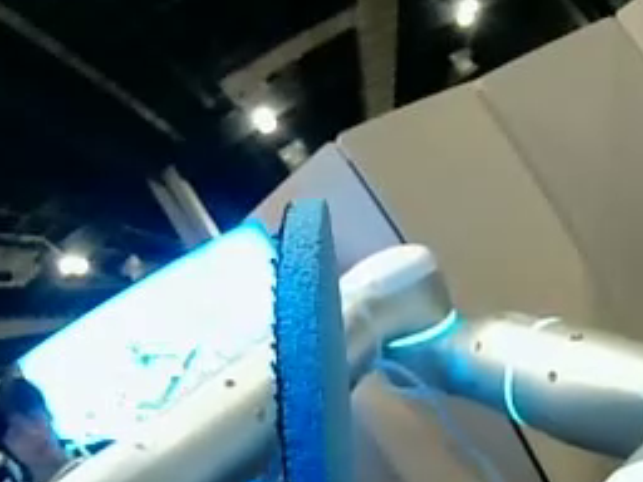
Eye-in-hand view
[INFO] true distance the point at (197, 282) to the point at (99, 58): 3.48 m
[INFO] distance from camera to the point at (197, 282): 1.88 m
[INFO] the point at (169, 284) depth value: 1.85 m
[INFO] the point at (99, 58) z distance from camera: 4.35 m
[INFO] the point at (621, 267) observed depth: 1.95 m
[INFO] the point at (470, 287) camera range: 1.86 m
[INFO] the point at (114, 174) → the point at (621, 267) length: 5.29 m
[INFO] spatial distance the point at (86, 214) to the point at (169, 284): 4.68 m
